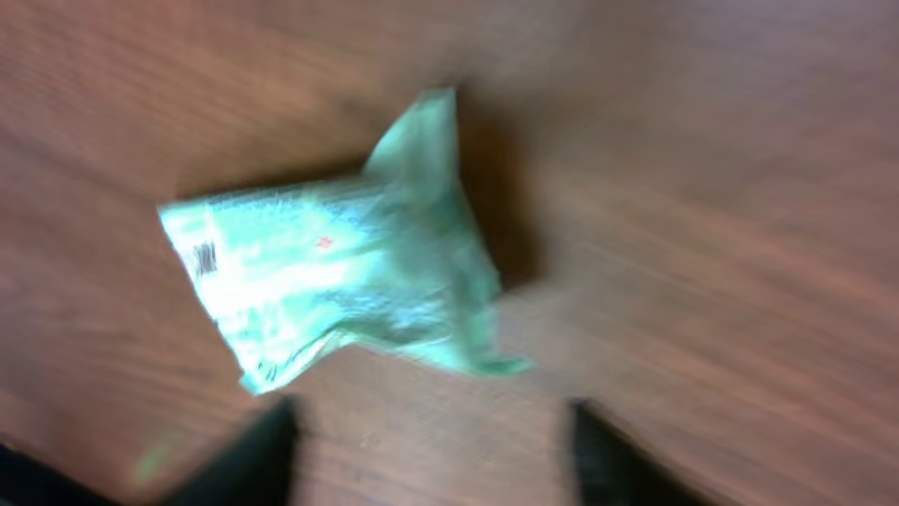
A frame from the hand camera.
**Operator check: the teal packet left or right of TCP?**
left

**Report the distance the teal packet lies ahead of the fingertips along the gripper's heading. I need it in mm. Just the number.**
35

